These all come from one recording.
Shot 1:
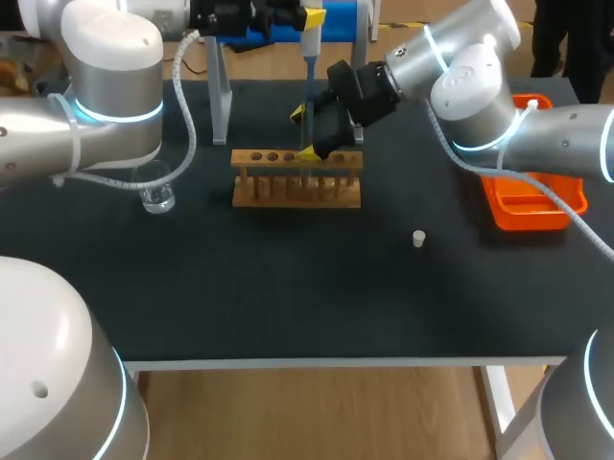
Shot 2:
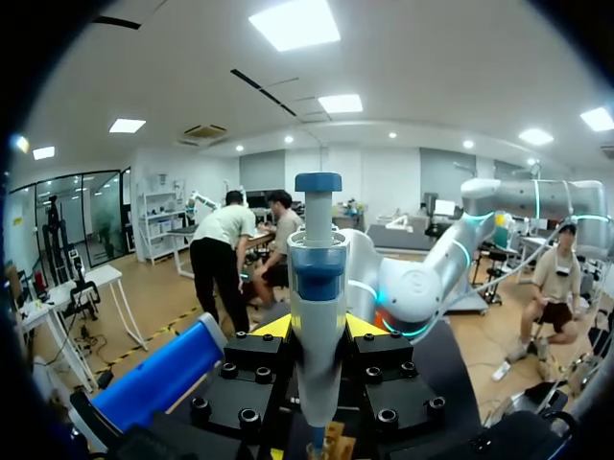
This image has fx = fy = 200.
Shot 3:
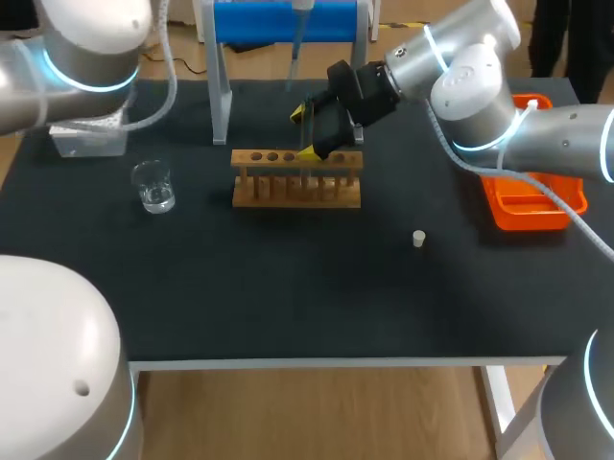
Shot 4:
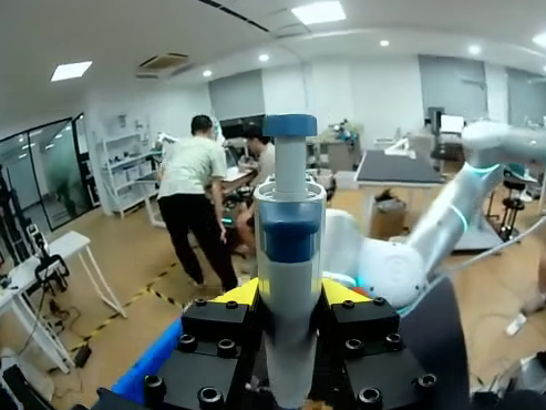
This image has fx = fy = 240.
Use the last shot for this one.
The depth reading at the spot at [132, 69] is 3.09 m.
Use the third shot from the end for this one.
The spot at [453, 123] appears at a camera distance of 2.58 m.
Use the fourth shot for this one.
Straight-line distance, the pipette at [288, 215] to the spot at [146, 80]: 5.68 m.
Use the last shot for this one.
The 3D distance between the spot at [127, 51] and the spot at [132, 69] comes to 0.94 m.
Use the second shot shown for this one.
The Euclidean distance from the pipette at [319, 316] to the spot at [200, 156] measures 5.86 m.
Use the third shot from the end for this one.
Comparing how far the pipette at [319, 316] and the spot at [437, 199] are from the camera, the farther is the spot at [437, 199].
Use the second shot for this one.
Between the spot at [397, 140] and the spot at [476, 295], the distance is 3.84 m.
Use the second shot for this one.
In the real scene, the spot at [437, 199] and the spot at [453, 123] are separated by 2.32 m, point to point.
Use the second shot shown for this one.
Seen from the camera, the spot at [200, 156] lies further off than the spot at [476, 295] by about 2.64 m.
